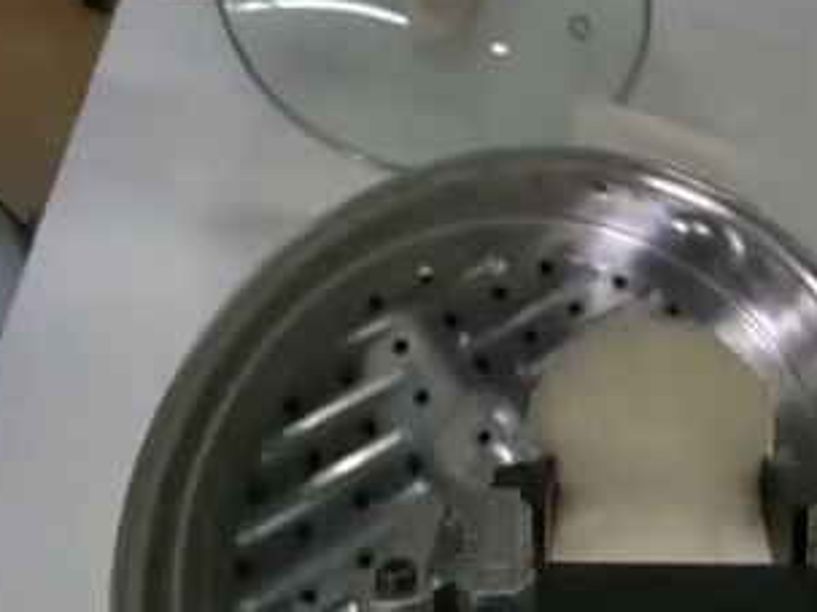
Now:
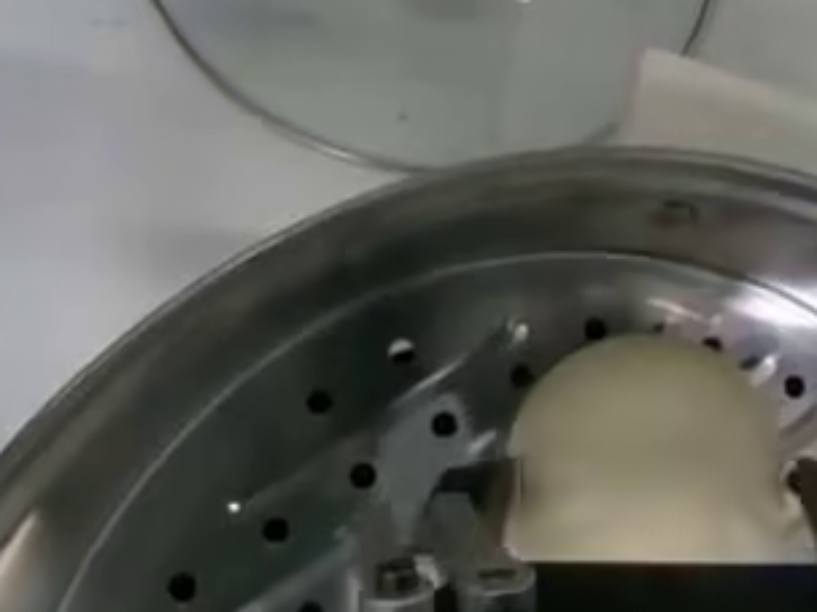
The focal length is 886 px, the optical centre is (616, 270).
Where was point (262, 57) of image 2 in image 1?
[311, 89]
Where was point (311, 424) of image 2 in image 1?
[365, 310]
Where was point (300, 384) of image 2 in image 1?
[359, 285]
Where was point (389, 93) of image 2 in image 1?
[402, 117]
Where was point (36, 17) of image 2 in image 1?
[148, 54]
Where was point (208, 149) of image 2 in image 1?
[270, 153]
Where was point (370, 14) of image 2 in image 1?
[390, 60]
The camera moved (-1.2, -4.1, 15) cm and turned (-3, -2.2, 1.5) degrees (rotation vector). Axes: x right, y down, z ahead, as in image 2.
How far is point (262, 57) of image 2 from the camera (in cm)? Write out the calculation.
Same point in image 1: (311, 89)
Lens distortion: small
Without the rotation = (311, 89) rotated by (3, 2.2, -1.5) degrees = (340, 50)
Shift in x = 340 - 262 = 78 px
Pixels from centre = 340 - 616 = -276 px
Depth = (focal length × move right - pixels from centre × move ahead) / shift = (886 × (-1.2) - (-276) × 15) / 78 = (-1063.2 - (-4140)) / 78 = 3076.8 / 78 = 39.4 cm
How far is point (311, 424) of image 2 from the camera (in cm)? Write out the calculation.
Same point in image 1: (365, 310)
Lens distortion: small
Without the rotation = (365, 310) rotated by (3, 2.2, -1.5) degrees = (402, 269)
Shift in y = 269 - 424 = -155 px
Pixels from centre = 269 - 270 = -1 px
Depth = (focal length × move down - pixels from centre × move ahead) / shift = (886 × (-4.1) - (-1) × 15) / (-155) = (-3632.6 - (-15)) / (-155) = -3617.6 / (-155) = 23.3 cm
